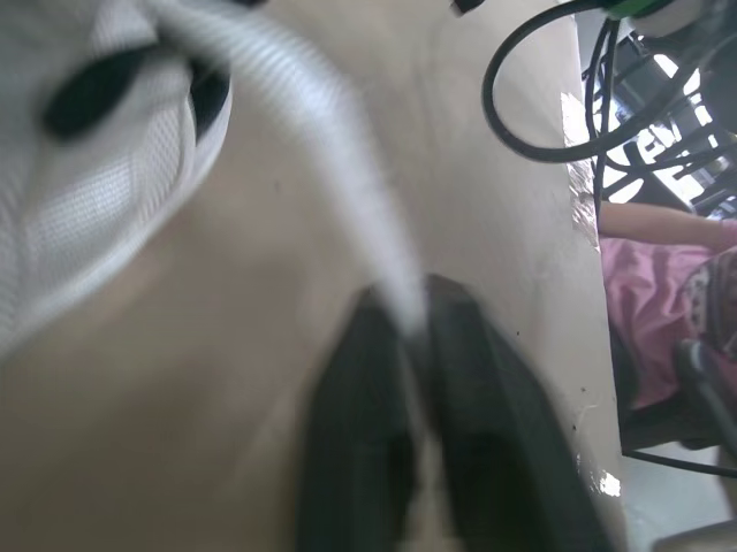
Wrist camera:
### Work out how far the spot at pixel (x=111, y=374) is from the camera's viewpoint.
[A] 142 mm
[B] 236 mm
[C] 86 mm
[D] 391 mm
[C] 86 mm

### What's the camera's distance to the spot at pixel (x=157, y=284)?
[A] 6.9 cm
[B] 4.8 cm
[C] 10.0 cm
[C] 10.0 cm

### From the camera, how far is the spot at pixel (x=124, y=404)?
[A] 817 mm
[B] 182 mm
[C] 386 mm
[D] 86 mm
[D] 86 mm

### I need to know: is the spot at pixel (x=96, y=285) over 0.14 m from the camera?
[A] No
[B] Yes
[A] No

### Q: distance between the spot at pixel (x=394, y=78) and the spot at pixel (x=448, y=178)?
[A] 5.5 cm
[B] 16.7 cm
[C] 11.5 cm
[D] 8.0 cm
[A] 5.5 cm

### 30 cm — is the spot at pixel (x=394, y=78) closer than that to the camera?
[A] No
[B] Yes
[B] Yes

